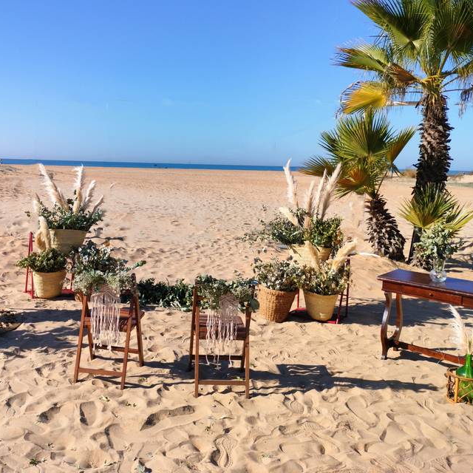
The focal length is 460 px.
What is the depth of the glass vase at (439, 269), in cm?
483.2
